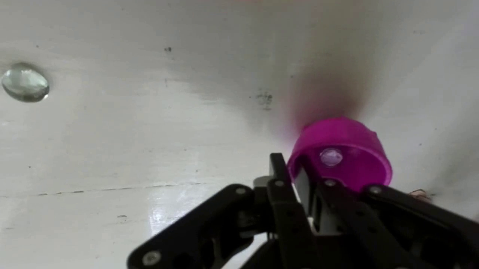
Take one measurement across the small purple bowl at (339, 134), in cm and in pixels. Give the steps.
Real size ~ 5.2 cm
Opposite edges: (294, 145), (388, 160)
Size in the image = sqrt((388 - 294)**2 + (160 - 145)**2) = 95 px
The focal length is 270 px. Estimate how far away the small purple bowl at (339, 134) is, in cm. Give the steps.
Depth = focal length * real size / size in the image = 270 * 5.2 / 95 = 14.8 cm
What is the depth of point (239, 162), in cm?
19.7
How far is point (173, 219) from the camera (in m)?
0.221
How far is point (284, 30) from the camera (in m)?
0.145
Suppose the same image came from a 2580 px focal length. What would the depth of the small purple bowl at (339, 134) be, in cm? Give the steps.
Depth = focal length * real size / size in the image = 2580 * 5.2 / 95 = 141.2 cm
